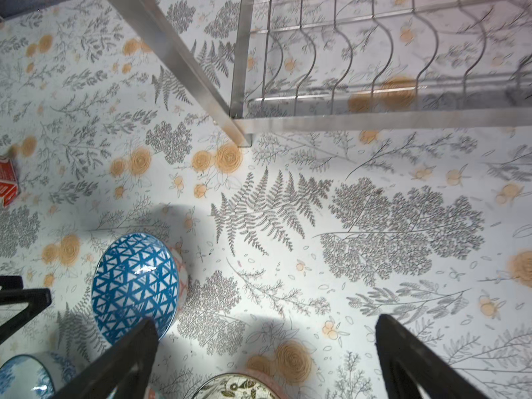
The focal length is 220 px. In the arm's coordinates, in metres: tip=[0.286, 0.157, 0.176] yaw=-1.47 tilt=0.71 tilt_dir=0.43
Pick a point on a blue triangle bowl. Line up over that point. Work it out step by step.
Blue triangle bowl: pixel (136, 286)
Where the gripper would land: (305, 280)
Gap right in the picture ≈ -0.210 m
Gap up in the picture ≈ -0.014 m
Picture right, in the arm's axes = (cos(yaw), sin(yaw)) = (cos(-1.47), sin(-1.47)) = (0.101, -0.995)
Picture up, in the arm's axes = (-sin(yaw), cos(yaw)) = (0.995, 0.101)
Move = gap right × picture right + gap up × picture up = -0.210 × (0.101, -0.995) + (-0.014) × (0.995, 0.101) = (-0.035, 0.208) m
Goal = tip + move = (0.286, 0.157) + (-0.035, 0.208) = (0.251, 0.365) m
Distance to move = √((-0.035)² + 0.208²) = 0.211 m
Already lined up (within 0.02 m)? 0.211 ≥ 0.02, so no
